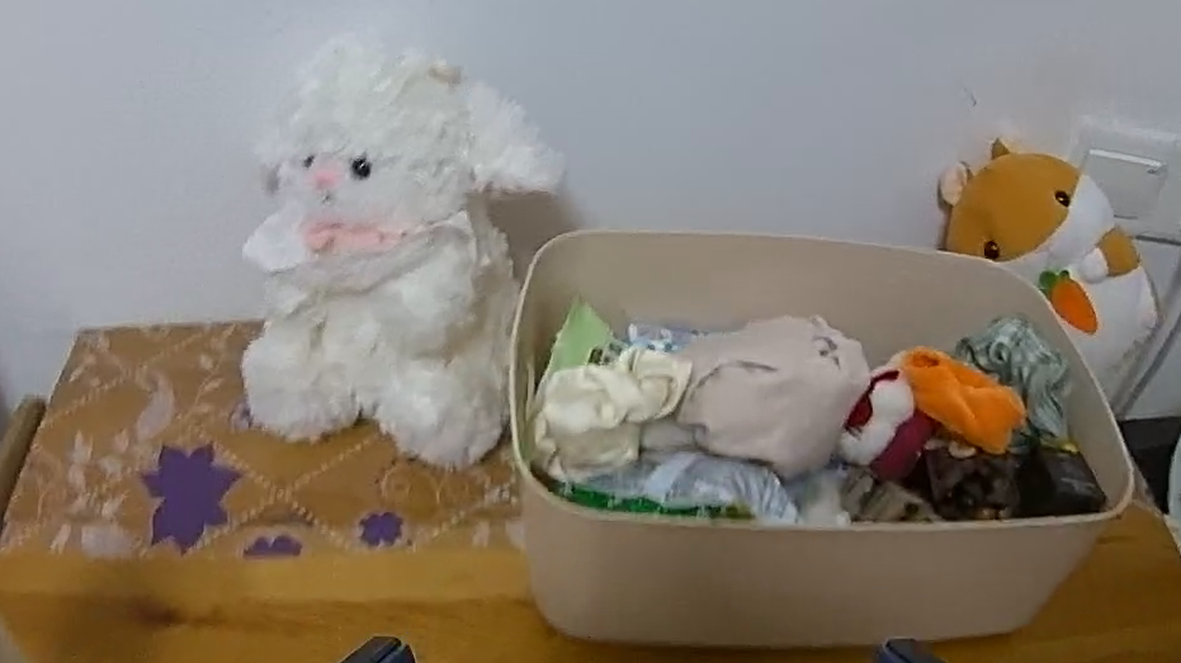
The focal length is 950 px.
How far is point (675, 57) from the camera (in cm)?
47.7
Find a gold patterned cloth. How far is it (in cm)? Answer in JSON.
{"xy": [166, 435], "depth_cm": 48.4}
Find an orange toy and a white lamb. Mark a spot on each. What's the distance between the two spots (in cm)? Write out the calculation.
Orange toy: pixel (968, 383), depth ≈ 43.4 cm
White lamb: pixel (382, 257), depth ≈ 45.6 cm
Gap in the image plane ≈ 29.4 cm
Depth gap = 45.6 - 43.4 = 2.2 cm
Distance = sqrt(gap in the image plane^2 + depth gap^2) = sqrt(29.4^2 + 2.2^2) = 29.5 cm
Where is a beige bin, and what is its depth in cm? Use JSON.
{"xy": [775, 562], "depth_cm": 38.6}
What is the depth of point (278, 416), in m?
0.502
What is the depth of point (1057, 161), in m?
0.534
